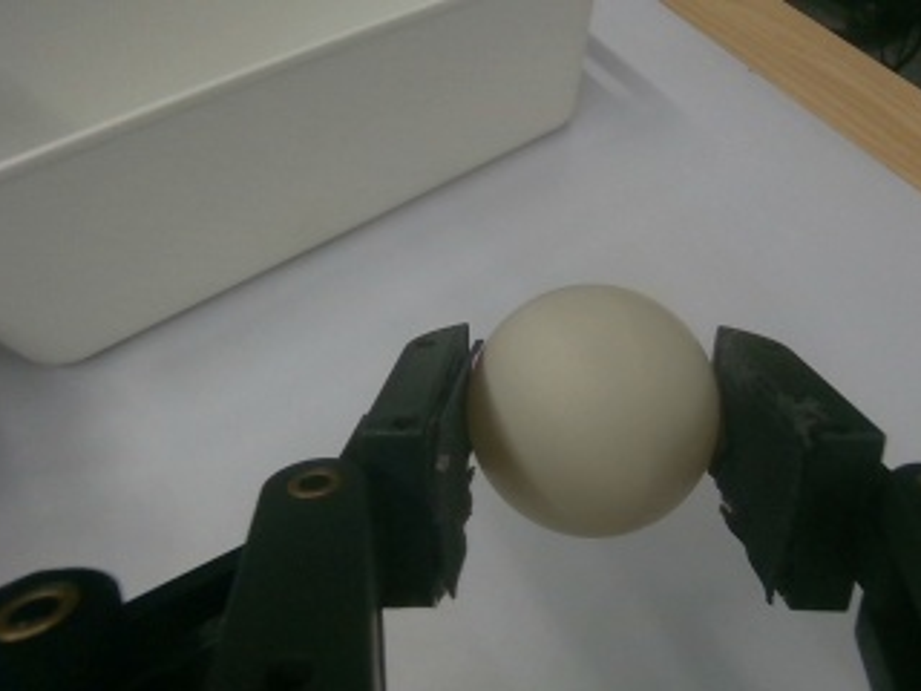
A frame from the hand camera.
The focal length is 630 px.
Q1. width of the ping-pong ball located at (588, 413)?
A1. Around 3.7 cm, I'd say.

